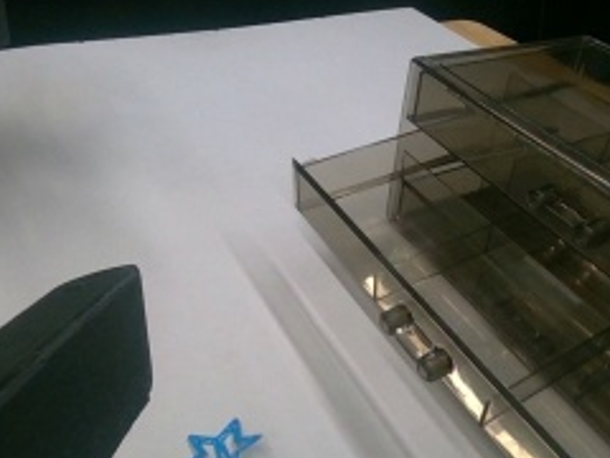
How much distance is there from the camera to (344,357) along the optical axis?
26.0 centimetres

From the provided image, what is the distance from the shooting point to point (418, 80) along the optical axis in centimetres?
28.0

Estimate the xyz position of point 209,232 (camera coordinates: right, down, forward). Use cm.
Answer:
(-5.5, 0.3, 33.0)

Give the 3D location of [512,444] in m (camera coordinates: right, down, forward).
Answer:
(0.070, 0.072, 0.178)

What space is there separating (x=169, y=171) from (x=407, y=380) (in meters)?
0.216

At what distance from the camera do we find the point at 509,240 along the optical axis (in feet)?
0.815

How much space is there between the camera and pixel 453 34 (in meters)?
0.622

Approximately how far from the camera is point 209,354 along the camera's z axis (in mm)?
260

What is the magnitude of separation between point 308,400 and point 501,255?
11.2cm

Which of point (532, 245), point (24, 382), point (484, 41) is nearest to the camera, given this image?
point (24, 382)

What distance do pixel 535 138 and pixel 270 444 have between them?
0.544ft

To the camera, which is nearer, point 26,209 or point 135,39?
point 26,209

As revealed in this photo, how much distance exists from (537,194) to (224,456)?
0.163 meters

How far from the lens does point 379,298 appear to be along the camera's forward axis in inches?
9.31

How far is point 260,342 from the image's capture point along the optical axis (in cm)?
26.6

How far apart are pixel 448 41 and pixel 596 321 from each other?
0.460 metres

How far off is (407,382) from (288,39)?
16.99 inches

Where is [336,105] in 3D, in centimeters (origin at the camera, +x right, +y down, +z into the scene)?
(2.8, -10.4, 47.0)

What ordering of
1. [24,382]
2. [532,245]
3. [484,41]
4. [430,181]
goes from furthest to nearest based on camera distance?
[484,41] > [430,181] > [532,245] > [24,382]

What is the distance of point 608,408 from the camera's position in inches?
8.46

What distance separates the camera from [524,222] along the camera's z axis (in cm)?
23.8

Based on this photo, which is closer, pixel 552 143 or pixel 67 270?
pixel 552 143

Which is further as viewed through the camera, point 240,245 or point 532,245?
point 240,245
